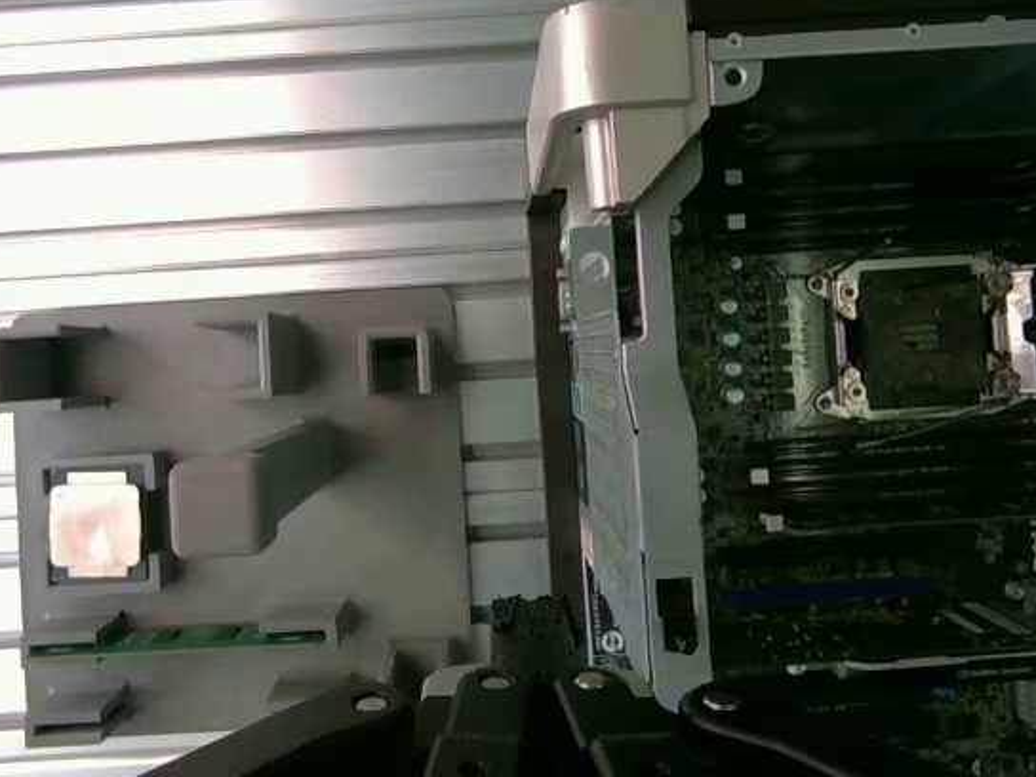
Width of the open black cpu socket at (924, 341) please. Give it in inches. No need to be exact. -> Something like 2 inches.
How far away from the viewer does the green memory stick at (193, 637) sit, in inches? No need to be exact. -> That's 14 inches.
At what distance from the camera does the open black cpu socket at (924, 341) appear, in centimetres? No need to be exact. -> It's 35 centimetres away.
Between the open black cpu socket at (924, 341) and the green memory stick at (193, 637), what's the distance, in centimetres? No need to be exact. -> Close to 37 centimetres.
